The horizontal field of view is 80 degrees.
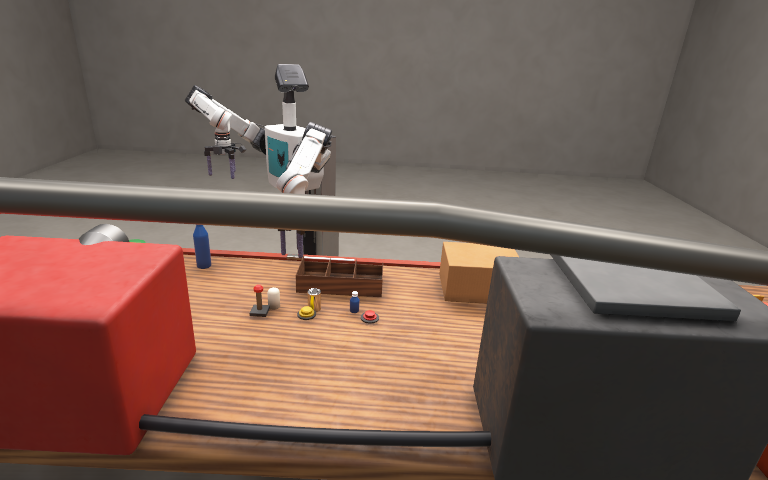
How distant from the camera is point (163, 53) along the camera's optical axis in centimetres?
651.1

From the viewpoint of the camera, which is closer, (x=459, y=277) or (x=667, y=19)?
(x=459, y=277)

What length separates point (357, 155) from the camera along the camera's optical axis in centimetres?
705.5

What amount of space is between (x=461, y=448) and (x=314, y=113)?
627.0 centimetres

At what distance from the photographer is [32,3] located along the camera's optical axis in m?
5.645

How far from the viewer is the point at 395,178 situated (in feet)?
21.109

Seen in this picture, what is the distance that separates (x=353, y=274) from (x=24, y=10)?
6338 millimetres

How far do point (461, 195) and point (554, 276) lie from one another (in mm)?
4864

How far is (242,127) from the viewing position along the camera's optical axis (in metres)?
2.395

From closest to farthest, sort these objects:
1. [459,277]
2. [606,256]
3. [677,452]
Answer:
[606,256] < [677,452] < [459,277]

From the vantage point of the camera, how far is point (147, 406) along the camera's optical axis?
1132 millimetres

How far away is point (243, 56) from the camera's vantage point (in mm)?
6511

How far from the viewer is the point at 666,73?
21.372 feet

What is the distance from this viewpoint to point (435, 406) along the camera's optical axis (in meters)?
1.286

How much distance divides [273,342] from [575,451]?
37.12 inches

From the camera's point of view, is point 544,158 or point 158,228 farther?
point 544,158

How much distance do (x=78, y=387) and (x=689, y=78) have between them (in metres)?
7.492

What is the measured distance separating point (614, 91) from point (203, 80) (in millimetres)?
5966

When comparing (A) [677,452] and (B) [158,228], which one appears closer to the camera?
(A) [677,452]

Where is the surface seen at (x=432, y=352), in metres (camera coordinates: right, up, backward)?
(0.160, -0.371, -1.509)

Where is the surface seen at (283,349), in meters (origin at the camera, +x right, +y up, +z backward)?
(-0.326, -0.355, -1.482)

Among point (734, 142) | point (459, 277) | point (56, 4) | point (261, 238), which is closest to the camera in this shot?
point (459, 277)

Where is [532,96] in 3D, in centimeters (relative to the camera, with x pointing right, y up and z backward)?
(216.5, 209.3, -666.8)
